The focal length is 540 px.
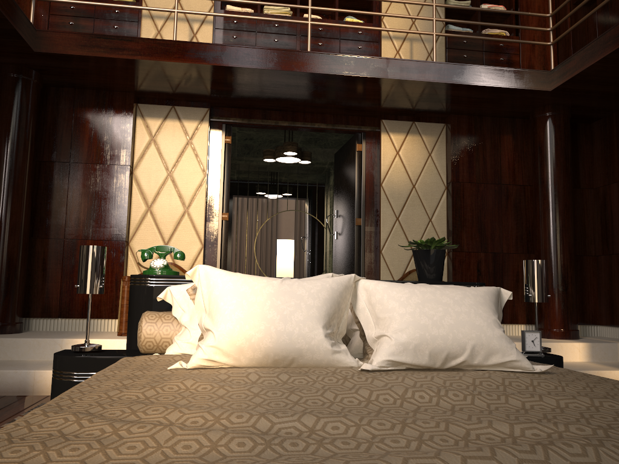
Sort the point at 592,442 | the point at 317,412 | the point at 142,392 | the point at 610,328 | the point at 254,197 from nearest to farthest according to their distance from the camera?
the point at 592,442 < the point at 317,412 < the point at 142,392 < the point at 610,328 < the point at 254,197

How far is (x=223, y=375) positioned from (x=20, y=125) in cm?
339

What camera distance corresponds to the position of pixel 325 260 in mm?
6484

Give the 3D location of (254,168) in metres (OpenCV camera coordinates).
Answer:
(-0.66, -0.76, 6.48)

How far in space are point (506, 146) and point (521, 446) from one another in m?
4.44

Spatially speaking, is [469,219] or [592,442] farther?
[469,219]

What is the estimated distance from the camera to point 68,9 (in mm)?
4527

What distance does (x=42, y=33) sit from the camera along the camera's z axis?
3681 mm

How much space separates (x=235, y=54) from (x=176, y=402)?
10.6 ft

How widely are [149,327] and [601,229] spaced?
4.22 m

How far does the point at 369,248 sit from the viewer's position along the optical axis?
473cm

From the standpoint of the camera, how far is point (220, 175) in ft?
15.2

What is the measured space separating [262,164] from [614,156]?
11.8ft

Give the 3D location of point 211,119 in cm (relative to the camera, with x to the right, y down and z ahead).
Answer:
(-84, -97, 464)

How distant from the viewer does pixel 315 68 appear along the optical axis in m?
3.93

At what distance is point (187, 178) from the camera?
4442 millimetres

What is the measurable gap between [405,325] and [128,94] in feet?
11.9

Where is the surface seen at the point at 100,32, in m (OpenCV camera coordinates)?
(-1.77, -1.69, 4.54)

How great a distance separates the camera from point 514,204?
4726 mm

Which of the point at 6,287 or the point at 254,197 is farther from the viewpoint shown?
the point at 254,197

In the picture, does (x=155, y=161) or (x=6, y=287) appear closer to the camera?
(x=6, y=287)

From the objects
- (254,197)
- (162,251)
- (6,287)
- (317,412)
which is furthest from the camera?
(254,197)

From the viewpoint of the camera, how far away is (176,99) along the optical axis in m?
4.51
